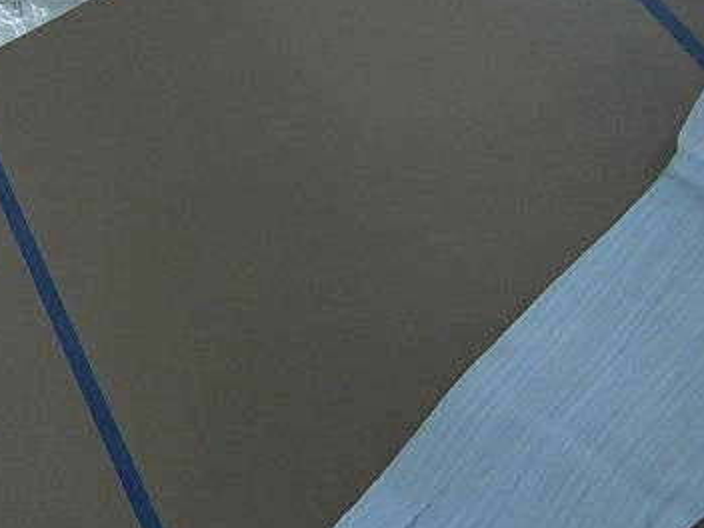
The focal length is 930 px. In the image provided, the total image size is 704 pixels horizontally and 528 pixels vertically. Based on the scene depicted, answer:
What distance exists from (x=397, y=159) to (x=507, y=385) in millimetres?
144

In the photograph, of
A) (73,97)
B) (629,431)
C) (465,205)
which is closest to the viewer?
(629,431)

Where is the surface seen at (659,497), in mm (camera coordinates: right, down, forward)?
(147, 112, 477)

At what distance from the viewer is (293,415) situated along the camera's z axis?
0.503 m

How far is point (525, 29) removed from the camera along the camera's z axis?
22.66 inches

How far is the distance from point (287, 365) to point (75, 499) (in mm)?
133

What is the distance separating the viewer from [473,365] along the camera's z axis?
50.6 centimetres

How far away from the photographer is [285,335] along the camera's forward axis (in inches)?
20.40

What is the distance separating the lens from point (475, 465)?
48.8 cm

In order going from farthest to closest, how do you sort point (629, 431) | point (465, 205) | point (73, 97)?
point (73, 97), point (465, 205), point (629, 431)

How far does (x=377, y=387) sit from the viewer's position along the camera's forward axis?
0.505 metres

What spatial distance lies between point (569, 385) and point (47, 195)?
321 mm

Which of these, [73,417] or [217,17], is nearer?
[73,417]

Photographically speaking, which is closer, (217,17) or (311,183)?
(311,183)

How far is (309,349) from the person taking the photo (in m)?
0.515

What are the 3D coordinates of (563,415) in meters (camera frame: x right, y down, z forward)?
(0.106, 0.076, 0.493)

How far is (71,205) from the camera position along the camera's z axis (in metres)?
0.555

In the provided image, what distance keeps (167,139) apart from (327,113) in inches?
3.96

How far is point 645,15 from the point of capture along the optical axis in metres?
0.573

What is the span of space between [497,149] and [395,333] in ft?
0.412

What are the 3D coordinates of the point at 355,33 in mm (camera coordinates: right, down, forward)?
(2, -146, 583)

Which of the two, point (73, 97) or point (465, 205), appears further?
point (73, 97)

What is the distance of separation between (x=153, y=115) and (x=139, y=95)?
1.9 cm
